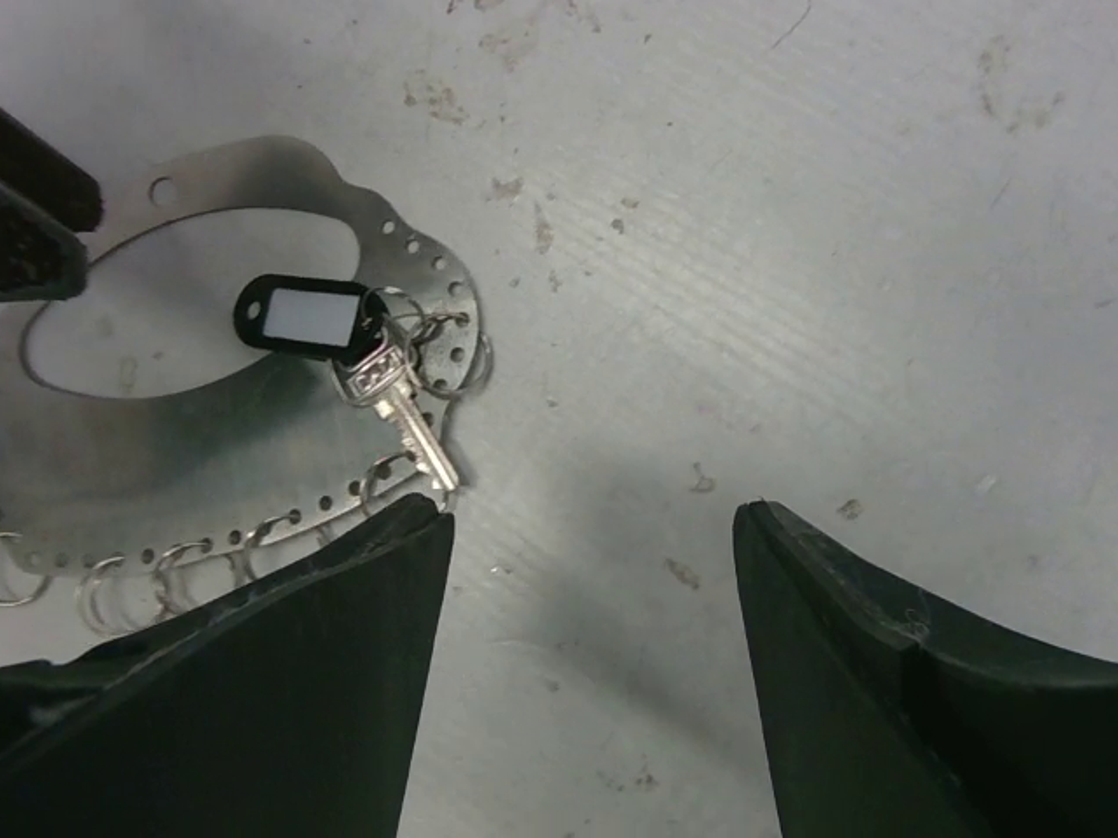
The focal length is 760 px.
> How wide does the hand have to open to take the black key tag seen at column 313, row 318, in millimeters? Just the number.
22
